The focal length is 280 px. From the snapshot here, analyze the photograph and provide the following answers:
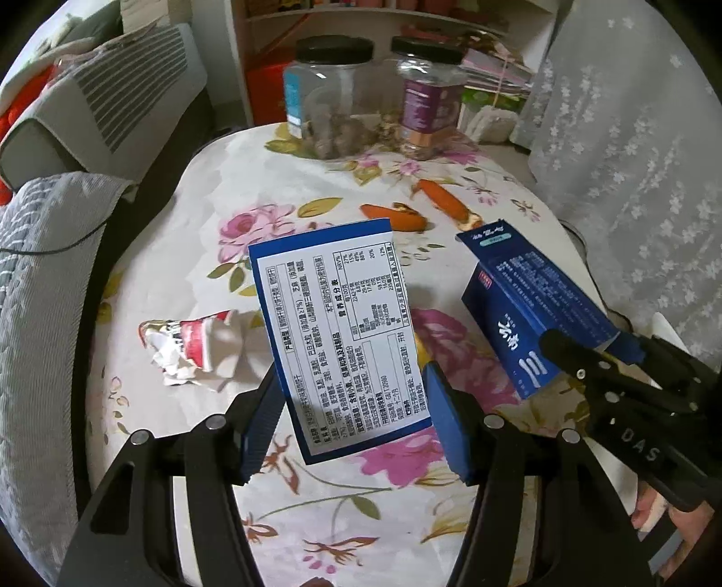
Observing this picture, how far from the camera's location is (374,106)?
0.30 metres

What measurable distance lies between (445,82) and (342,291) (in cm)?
31.5

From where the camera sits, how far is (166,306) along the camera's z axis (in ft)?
0.77

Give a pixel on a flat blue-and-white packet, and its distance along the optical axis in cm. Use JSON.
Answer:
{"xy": [339, 334], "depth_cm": 10.3}

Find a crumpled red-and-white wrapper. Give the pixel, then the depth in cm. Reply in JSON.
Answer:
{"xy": [194, 347], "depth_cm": 16.4}

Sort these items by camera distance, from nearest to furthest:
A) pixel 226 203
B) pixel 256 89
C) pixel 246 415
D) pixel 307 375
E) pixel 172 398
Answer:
pixel 246 415 → pixel 307 375 → pixel 172 398 → pixel 226 203 → pixel 256 89

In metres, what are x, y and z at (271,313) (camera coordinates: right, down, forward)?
(-0.031, 0.005, 0.098)

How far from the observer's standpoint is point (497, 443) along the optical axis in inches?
2.53

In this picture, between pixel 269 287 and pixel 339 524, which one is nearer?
pixel 269 287

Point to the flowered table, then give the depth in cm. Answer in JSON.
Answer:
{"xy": [189, 252], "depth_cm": 26.6}

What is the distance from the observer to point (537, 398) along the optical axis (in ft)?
0.66

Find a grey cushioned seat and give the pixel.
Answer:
[56,320]

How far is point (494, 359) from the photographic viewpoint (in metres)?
0.22

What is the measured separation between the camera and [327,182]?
1.010 feet

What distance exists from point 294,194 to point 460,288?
20.8cm

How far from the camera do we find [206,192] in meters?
0.31

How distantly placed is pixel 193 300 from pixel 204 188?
0.570 ft

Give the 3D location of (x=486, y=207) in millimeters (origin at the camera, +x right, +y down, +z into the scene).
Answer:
(162, -114, 304)

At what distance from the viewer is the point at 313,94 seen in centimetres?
25.1

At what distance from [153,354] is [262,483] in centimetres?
13.3

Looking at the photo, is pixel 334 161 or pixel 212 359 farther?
pixel 334 161
